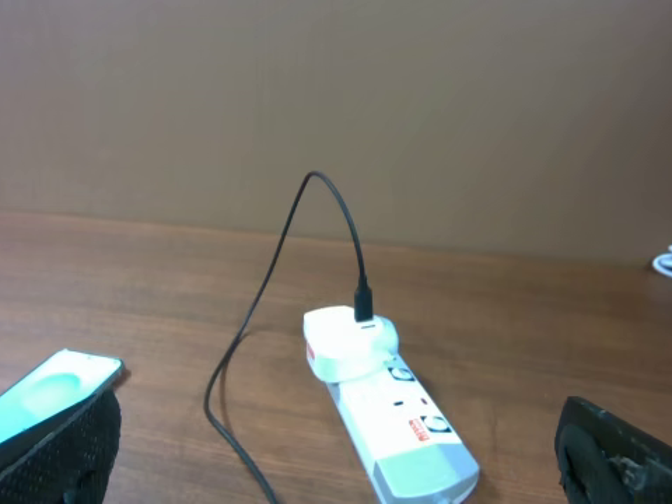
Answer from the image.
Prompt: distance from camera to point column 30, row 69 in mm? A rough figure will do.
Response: approx. 632 millimetres

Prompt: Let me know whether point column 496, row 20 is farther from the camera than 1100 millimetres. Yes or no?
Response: no

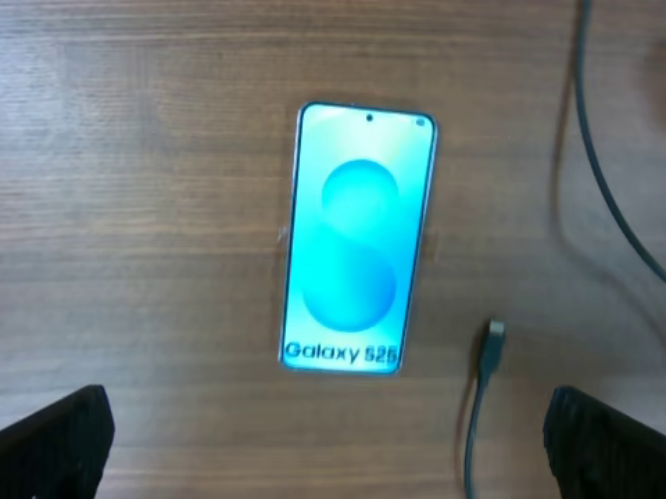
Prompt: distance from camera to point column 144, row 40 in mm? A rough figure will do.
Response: approx. 216 millimetres

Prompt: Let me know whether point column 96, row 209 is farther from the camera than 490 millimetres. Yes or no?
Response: no

